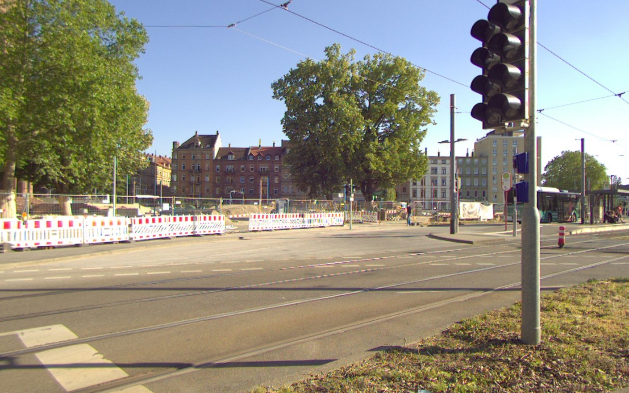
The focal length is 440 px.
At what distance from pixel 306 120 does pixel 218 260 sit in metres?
41.2

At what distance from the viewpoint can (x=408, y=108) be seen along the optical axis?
59005 millimetres

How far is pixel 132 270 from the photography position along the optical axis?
9.31 meters

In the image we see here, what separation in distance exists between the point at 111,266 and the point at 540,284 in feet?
30.2

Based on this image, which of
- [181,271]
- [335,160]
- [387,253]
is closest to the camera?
[181,271]

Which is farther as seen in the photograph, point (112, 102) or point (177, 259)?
point (112, 102)

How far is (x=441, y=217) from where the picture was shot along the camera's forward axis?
41520 mm

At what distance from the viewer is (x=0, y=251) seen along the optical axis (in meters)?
13.0

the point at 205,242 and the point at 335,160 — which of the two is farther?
the point at 335,160

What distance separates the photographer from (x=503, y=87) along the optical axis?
171 inches

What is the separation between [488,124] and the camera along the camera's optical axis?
4.53m

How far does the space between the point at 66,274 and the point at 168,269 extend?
6.71 feet

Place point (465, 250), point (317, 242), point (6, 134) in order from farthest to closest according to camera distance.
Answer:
point (6, 134) > point (317, 242) > point (465, 250)

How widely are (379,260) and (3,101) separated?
76.8 feet

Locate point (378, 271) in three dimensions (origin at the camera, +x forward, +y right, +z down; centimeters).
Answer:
(972, 139, 158)

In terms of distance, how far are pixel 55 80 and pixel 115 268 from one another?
808 inches

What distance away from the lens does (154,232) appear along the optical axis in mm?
20349

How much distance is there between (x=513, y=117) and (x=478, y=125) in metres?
0.51

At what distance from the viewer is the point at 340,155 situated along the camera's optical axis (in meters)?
53.0

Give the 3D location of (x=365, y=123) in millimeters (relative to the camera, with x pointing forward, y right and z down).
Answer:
(58565, 6737, -9299)

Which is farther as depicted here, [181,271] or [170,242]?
[170,242]

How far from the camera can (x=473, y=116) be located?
459 cm

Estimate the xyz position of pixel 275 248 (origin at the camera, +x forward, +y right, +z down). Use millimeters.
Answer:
(14452, -1290, 1658)
